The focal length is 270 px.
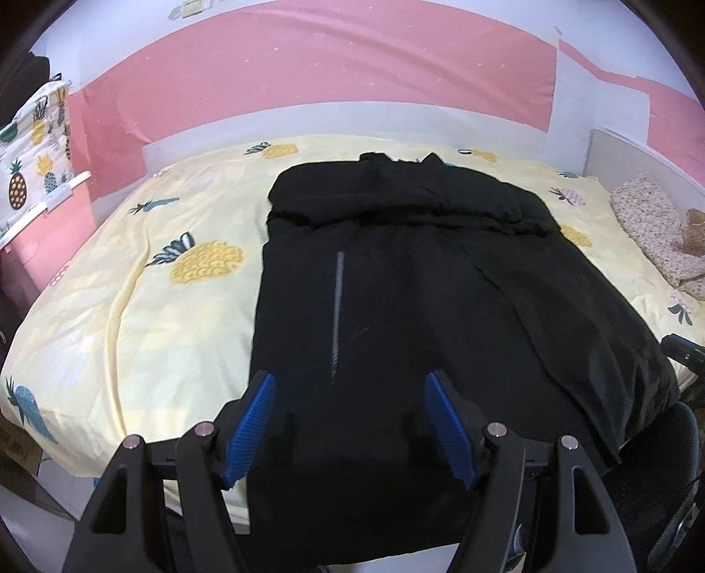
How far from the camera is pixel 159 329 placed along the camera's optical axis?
9.52 inches

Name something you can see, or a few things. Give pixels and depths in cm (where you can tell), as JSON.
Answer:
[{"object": "pale yellow pineapple-print sheet", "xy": [154, 309], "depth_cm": 26.5}, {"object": "grey zipper strip", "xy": [337, 318], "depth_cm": 22.7}, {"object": "floral pillow", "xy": [648, 229]}, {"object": "pineapple-print cloth", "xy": [35, 154]}, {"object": "large black garment", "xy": [419, 287], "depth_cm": 24.8}]

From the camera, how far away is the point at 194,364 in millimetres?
214

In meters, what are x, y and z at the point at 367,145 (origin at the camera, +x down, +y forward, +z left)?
(-0.511, 0.775, -0.061)

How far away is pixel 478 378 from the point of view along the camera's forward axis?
0.17 m

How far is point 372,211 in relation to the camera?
0.36m

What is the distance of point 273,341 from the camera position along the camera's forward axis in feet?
0.69

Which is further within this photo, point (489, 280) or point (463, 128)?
point (463, 128)

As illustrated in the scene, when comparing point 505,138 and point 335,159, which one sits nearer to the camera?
point 335,159

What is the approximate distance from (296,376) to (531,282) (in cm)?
25.0

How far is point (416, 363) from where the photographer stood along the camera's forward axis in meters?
0.19

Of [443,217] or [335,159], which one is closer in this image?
[443,217]

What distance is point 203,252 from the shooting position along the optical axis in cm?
35.4

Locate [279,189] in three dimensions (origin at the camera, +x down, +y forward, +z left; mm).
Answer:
(-179, 392, 109)

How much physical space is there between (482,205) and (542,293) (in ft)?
0.65

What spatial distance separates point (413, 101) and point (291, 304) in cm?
92.5

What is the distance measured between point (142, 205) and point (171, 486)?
71.3 centimetres

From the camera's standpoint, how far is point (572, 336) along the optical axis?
18.1 centimetres
